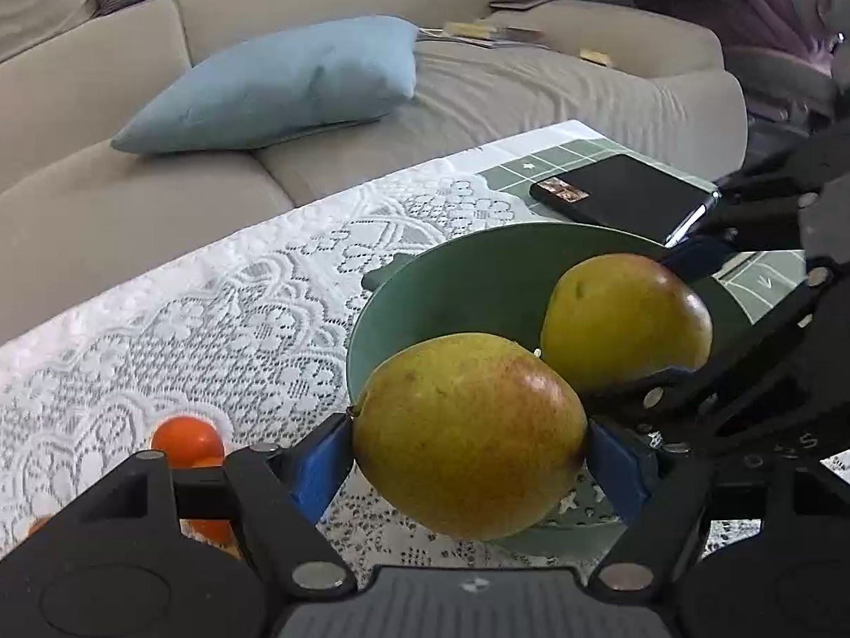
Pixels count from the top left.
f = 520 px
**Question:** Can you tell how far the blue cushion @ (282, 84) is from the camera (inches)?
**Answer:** 24.5 in

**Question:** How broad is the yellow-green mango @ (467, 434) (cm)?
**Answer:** 6.1 cm

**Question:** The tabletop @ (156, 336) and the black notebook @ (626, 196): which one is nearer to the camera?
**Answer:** the tabletop

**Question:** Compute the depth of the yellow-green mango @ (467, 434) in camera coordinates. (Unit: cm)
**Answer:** 12.2 cm

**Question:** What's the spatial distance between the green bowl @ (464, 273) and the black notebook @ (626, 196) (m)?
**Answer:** 0.254 m

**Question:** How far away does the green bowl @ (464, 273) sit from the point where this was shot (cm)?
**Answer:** 29.8 cm

